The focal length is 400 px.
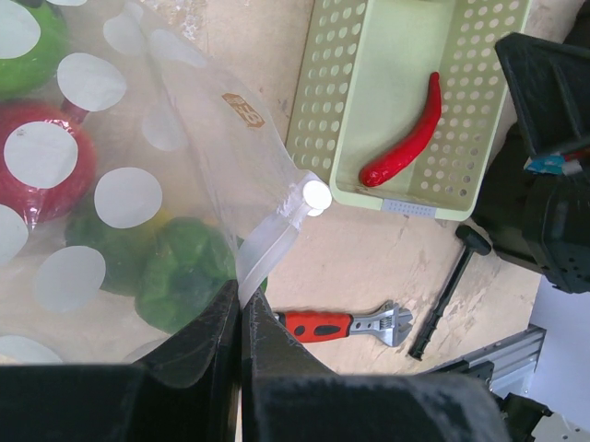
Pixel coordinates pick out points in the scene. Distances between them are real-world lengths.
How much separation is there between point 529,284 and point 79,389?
0.876 meters

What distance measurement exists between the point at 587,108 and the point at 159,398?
0.275m

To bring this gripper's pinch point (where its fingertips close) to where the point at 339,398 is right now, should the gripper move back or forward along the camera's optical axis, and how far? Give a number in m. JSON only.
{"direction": "back", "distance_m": 0.115}

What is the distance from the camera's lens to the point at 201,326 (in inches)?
3.76

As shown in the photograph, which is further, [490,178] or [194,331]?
[490,178]

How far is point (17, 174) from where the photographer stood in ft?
0.554

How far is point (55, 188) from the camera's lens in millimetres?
176

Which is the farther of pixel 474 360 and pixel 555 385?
pixel 555 385

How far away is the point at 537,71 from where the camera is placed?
24.5 cm

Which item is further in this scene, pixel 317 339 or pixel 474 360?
pixel 474 360

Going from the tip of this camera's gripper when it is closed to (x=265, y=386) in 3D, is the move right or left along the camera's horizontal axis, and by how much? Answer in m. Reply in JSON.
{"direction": "right", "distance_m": 0.017}

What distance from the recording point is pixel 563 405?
33.11 inches

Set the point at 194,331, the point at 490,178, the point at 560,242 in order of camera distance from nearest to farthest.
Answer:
the point at 194,331 < the point at 560,242 < the point at 490,178

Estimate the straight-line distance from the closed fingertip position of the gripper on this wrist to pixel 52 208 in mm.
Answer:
103

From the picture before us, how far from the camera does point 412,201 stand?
1.359 feet

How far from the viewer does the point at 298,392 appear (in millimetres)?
32

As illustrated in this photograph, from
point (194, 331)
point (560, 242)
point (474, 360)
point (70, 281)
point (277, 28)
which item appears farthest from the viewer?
point (474, 360)

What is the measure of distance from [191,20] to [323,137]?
0.138 metres

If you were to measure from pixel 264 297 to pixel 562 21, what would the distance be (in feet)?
2.312

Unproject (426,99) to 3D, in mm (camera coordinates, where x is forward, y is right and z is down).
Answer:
(473, 151, -140)

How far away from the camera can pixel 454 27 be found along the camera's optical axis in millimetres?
465

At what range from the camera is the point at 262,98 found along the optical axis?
0.353 m

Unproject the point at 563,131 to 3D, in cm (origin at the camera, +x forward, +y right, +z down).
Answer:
(24.1, 15.5, -5.2)

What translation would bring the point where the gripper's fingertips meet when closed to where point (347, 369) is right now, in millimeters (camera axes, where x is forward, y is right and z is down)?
(372, 85, 168)

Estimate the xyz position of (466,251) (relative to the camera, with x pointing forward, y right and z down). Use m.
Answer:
(0.600, 0.248, 0.045)

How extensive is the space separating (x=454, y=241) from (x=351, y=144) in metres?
0.259

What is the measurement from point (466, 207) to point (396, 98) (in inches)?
5.54
